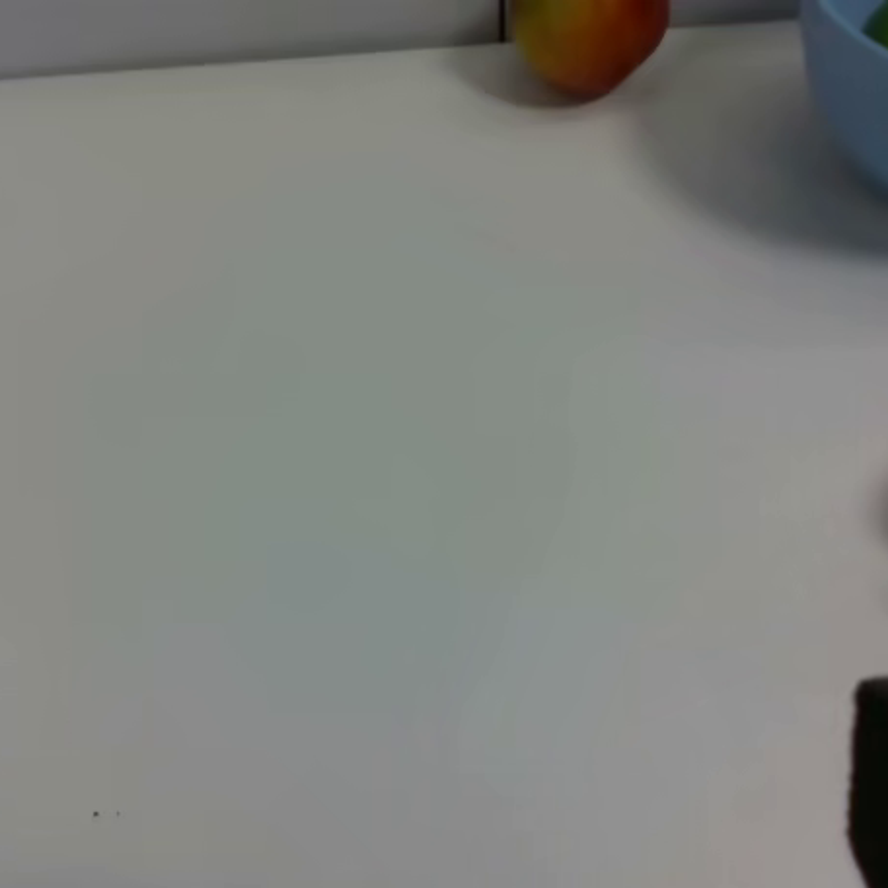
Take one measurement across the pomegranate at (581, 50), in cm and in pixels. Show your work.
Actual size ≈ 6.3 cm
Edge pixels: (520, 50), (653, 50)
Size in the image = 653 - 520 = 133 px
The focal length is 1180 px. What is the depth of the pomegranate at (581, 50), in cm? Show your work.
Depth = focal length · actual size / size in the image = 1180 · 6.3 / 133 = 55.9 cm
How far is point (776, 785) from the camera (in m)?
0.35
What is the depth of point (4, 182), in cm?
57.2
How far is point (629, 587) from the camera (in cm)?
39.9
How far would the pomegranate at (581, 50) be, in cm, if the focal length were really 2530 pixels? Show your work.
Depth = focal length · actual size / size in the image = 2530 · 6.3 / 133 = 119.8 cm
